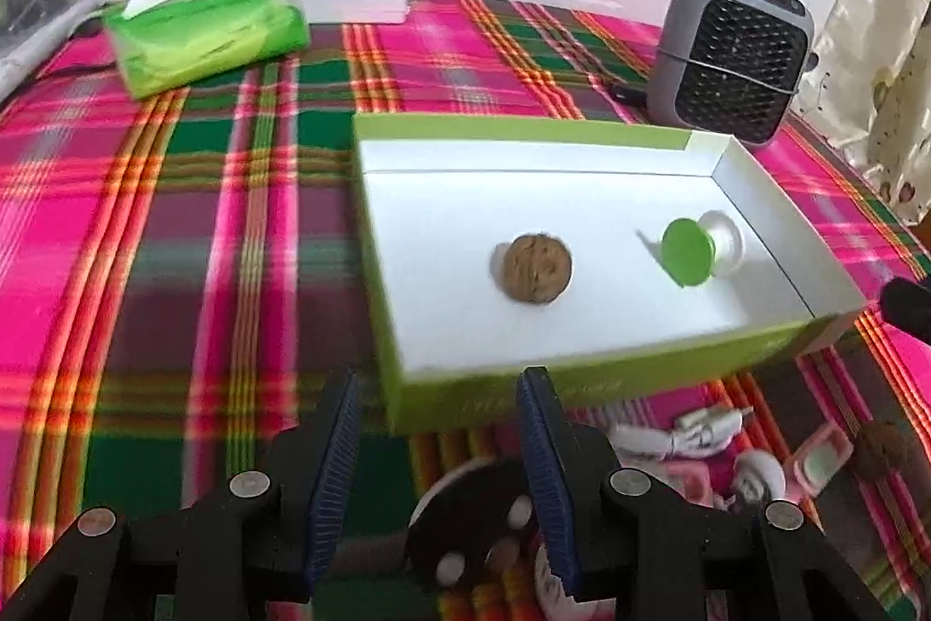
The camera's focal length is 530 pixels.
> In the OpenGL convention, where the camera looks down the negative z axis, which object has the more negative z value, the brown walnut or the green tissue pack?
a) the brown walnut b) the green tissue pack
b
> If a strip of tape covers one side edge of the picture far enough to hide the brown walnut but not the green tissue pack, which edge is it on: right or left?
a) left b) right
b
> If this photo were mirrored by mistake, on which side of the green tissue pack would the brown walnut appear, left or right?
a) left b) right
a
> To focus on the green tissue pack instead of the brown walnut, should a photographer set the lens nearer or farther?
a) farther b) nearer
a
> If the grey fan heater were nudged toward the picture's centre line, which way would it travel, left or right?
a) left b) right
a
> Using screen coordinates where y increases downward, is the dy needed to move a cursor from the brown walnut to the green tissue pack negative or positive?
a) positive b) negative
b
